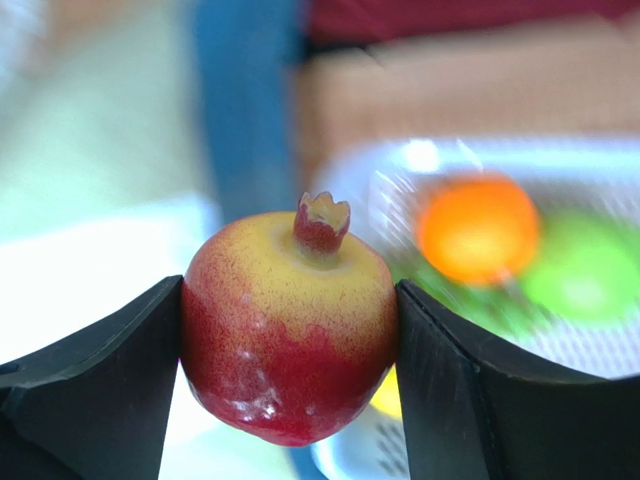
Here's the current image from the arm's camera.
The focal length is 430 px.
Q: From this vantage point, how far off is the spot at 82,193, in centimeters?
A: Close to 20.4 centimeters.
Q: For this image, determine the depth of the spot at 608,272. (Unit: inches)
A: That's 11.3 inches.
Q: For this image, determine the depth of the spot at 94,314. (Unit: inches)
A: It's roughly 8.8 inches from the lens.
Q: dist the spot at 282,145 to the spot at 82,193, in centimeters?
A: Around 11.9 centimeters.
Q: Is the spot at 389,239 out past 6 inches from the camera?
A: Yes.
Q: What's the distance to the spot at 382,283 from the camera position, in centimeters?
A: Around 13.1 centimeters.
